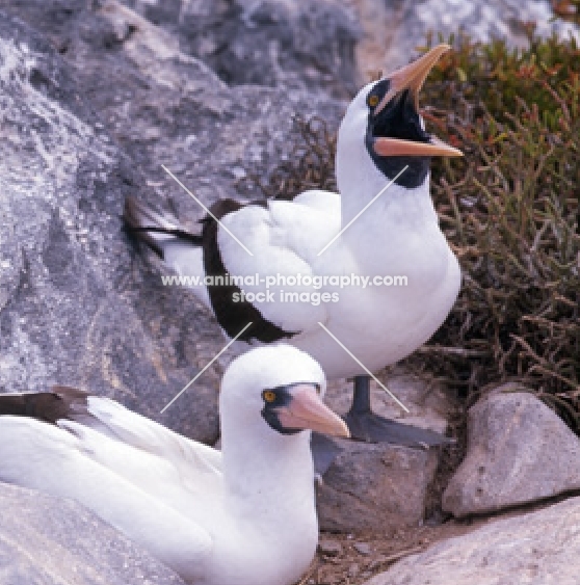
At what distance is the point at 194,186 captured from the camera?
6.28 meters

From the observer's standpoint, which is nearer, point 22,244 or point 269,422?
point 269,422

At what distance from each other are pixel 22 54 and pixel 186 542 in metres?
2.42

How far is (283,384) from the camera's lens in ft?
14.1

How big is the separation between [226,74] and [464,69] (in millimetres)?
1296

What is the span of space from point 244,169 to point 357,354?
156cm

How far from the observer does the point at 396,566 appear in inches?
177

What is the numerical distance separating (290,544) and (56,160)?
1.94 meters

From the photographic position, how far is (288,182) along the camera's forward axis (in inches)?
252

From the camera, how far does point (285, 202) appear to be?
17.7 ft

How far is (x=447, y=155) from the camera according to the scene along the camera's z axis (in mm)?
4846

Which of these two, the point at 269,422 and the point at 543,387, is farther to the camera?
the point at 543,387

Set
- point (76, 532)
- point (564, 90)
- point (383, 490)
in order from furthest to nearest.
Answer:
point (564, 90) > point (383, 490) > point (76, 532)

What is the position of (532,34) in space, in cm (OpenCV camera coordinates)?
(116, -123, 712)

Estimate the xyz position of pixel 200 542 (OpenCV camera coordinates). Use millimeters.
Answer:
(-256, 714, 4243)

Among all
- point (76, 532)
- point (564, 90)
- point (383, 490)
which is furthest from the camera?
point (564, 90)

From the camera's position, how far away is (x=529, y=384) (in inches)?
212

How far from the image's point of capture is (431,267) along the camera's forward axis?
494 centimetres

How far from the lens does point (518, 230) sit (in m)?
5.59

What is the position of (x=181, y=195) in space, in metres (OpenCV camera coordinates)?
(-0.46, -0.41, 6.27)

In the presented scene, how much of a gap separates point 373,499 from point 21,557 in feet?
5.91

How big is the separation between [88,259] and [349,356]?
108 centimetres

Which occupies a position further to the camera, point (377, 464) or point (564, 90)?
point (564, 90)
